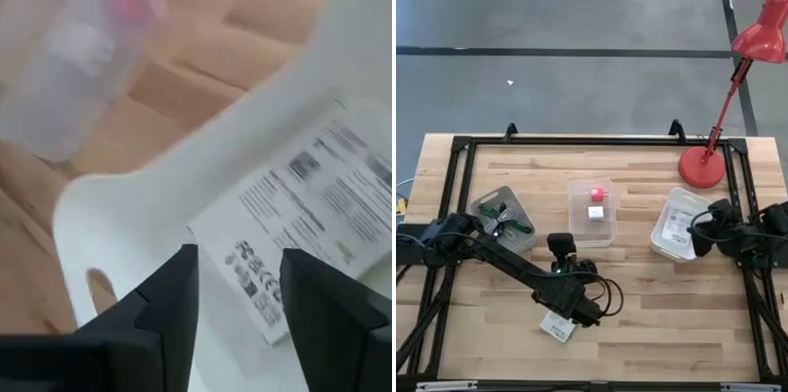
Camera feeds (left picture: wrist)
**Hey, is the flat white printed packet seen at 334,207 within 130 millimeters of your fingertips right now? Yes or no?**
Yes.

